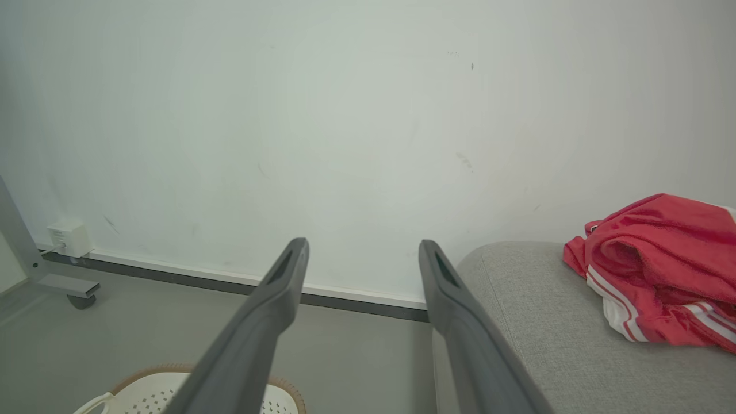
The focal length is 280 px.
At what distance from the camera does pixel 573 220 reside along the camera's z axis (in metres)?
0.56

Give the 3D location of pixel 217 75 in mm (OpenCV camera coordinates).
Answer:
(-290, -301, 535)

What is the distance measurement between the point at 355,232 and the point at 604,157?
50.9cm

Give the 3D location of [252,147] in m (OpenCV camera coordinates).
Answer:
(-0.242, -0.176, 0.593)

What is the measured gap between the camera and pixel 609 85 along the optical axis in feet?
1.46

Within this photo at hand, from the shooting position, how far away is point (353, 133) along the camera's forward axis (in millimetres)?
549

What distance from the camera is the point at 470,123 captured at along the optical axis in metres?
0.51

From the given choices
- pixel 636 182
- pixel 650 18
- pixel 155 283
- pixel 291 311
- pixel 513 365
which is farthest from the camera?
pixel 155 283

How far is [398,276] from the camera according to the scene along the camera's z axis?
2.275ft

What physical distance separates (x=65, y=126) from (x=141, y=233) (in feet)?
0.99

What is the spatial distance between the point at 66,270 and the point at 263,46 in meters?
0.91

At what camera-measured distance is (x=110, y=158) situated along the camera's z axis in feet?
2.16

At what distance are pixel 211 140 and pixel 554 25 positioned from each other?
671mm

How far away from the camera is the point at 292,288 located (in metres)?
0.09

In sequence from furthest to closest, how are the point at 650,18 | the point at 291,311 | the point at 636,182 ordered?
the point at 636,182 > the point at 650,18 > the point at 291,311

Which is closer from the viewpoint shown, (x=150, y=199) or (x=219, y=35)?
(x=219, y=35)

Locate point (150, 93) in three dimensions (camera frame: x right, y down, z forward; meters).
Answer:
(-0.455, -0.287, 0.570)

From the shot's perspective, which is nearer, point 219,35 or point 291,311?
point 291,311

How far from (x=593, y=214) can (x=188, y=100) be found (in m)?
0.86

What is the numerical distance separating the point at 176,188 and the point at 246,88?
0.32 meters

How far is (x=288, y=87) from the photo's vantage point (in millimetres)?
526

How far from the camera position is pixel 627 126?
46.8 cm

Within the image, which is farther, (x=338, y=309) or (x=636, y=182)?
(x=338, y=309)
